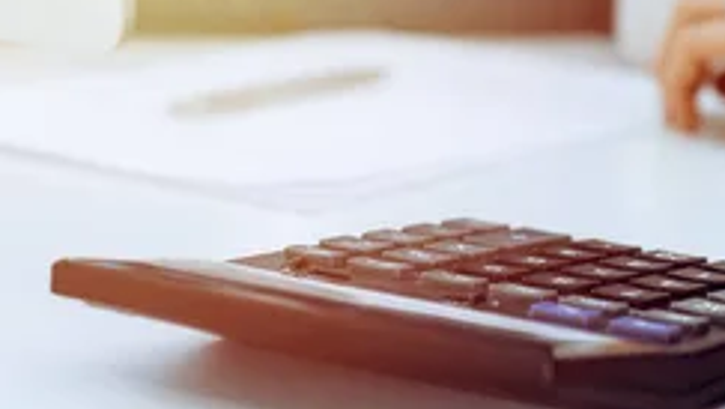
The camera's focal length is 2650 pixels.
Q: Width across the pen on desk, please. [cm]
A: 1.2 centimeters
Q: Compute the depth of the pen on desk in camera coordinates.
A. 126.7 centimeters
B. 261.7 centimeters
C. 29.7 centimeters
D. 61.3 centimeters
A: A. 126.7 centimeters
Q: Camera-to-calculator range?
A. 78.1 centimeters
B. 49.2 centimeters
C. 124.0 centimeters
A: A. 78.1 centimeters
Q: Depth reading at the white paper at (314, 129)?
A. 75.1 centimeters
B. 118.0 centimeters
C. 291.4 centimeters
D. 185.4 centimeters
A: B. 118.0 centimeters
